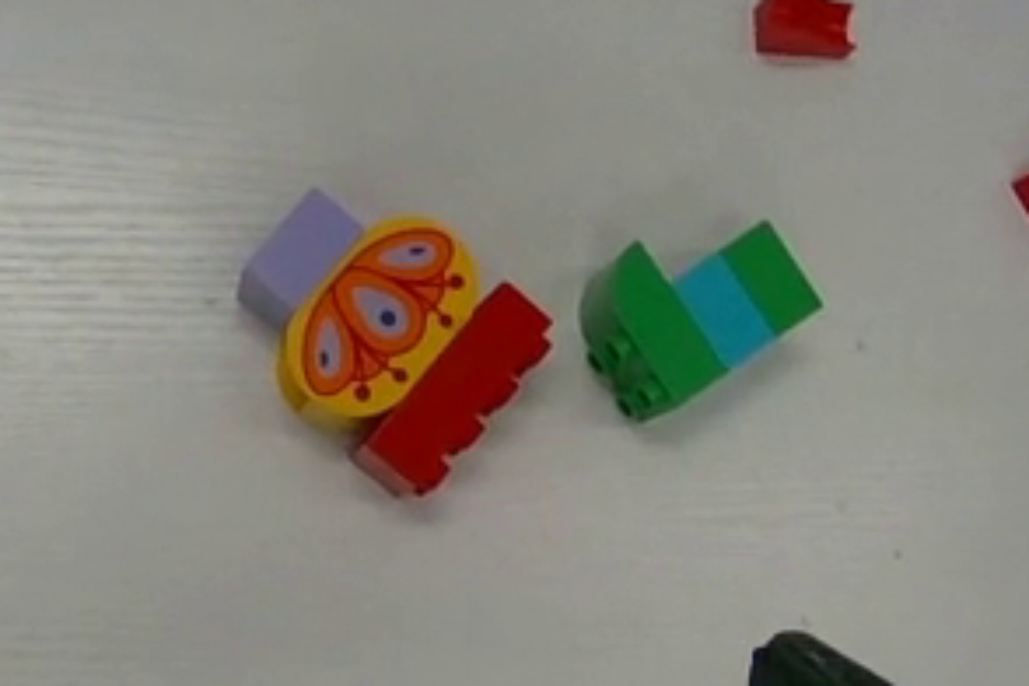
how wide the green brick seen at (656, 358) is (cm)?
about 3.2cm
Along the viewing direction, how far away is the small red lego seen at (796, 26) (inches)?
about 17.1in
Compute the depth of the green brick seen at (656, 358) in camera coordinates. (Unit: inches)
about 15.5in
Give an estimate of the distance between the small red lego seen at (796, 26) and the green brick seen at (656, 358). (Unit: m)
about 0.129m
